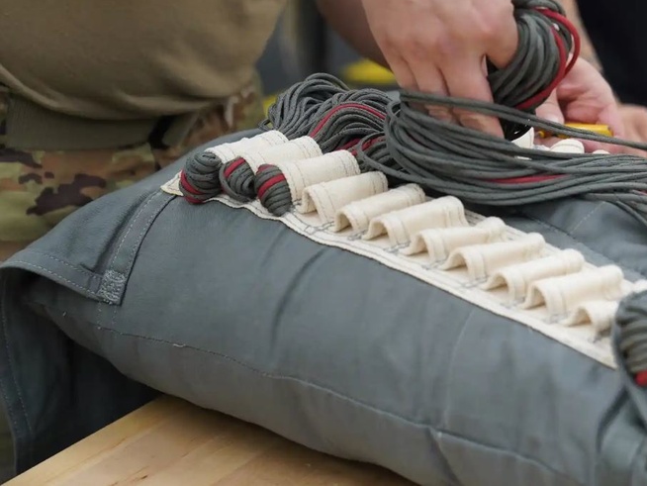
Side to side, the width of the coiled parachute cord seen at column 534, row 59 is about 6 centimeters.
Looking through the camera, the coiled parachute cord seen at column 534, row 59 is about 123 centimeters away.
